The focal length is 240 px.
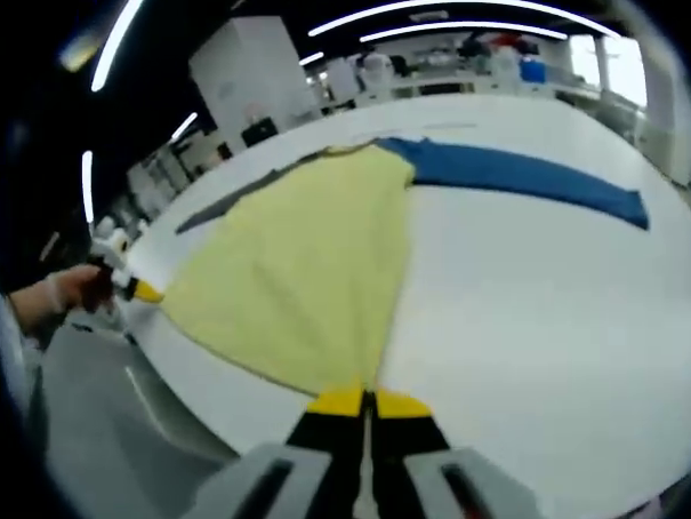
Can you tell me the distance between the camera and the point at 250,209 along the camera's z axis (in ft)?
1.258

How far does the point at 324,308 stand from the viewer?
17.1cm

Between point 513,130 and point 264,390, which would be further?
point 513,130

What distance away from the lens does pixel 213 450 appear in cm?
11.0

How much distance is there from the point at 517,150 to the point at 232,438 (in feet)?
1.520

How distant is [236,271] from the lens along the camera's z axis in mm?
257

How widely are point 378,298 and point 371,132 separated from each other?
499 millimetres

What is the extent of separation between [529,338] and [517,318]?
0.051ft

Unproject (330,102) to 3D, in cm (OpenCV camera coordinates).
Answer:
(-19.2, -171.0, 219.6)

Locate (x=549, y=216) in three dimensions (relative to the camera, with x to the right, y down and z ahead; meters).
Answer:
(0.184, -0.044, 0.157)

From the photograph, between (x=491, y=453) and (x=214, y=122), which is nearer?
(x=491, y=453)

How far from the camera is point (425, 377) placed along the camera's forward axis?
0.369 feet

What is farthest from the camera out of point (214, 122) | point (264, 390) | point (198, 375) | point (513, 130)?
point (214, 122)

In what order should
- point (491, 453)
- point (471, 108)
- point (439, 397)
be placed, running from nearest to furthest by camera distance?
point (491, 453)
point (439, 397)
point (471, 108)

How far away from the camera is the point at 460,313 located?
0.132m

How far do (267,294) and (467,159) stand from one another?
292 mm

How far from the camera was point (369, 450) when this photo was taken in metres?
0.088

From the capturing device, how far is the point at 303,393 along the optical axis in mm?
130

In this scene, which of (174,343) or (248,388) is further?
(174,343)

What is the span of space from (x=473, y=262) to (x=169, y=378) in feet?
0.994

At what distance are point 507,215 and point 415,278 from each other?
111 mm

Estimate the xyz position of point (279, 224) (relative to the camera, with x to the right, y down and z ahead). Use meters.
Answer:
(-0.085, -0.045, 0.297)

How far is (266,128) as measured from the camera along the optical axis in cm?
234.2
